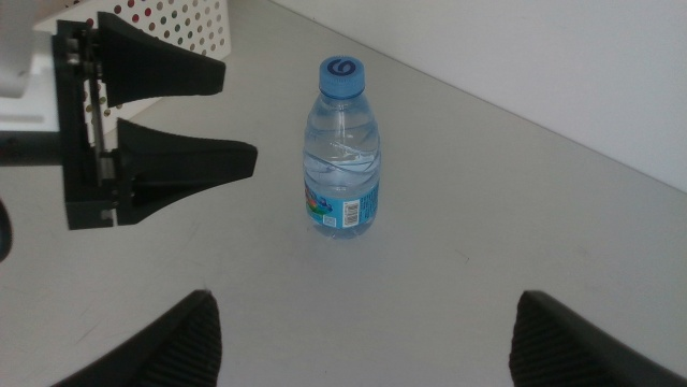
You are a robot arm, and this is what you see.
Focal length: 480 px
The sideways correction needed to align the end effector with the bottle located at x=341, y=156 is 0.008 m left.
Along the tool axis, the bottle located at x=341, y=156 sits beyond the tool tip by 0.251 m.
